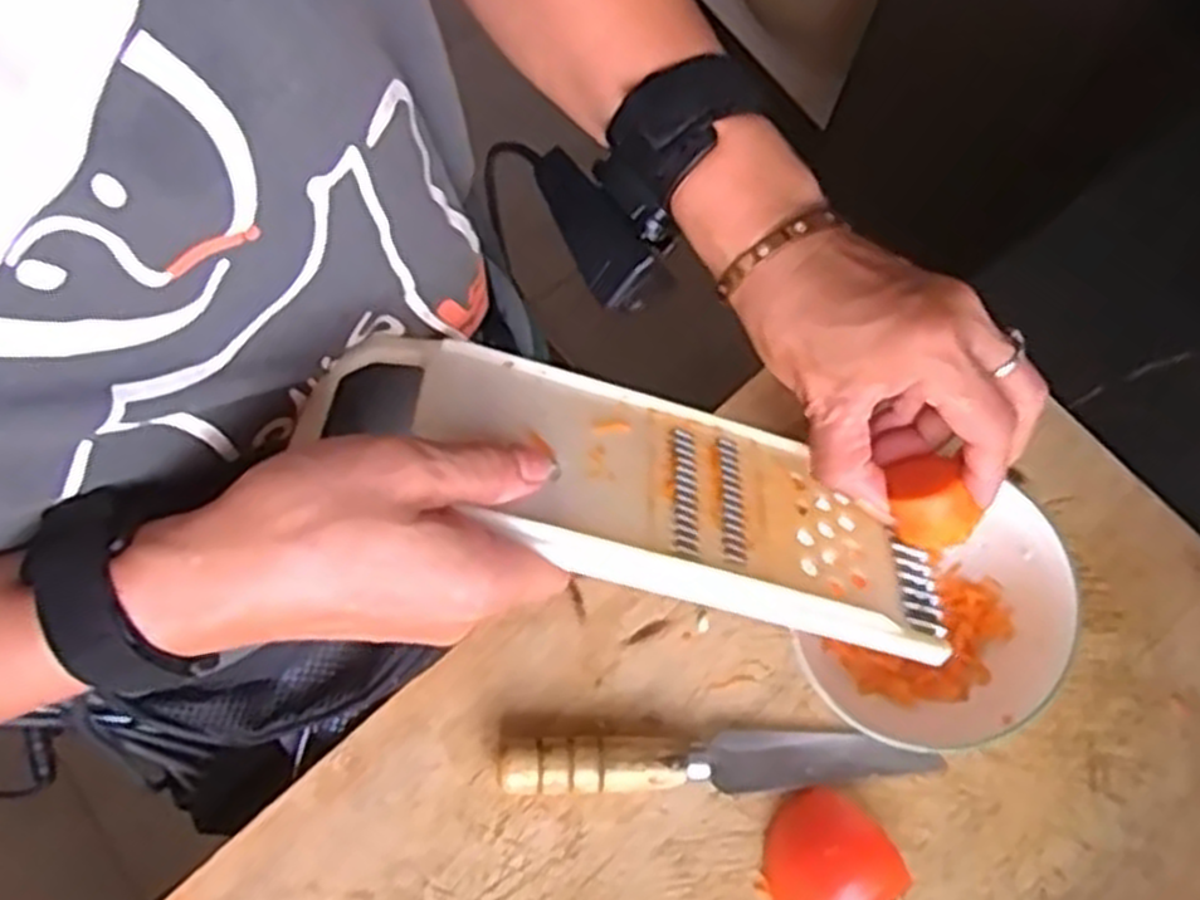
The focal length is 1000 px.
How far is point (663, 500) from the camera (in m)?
0.357
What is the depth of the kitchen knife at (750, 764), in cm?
45.9
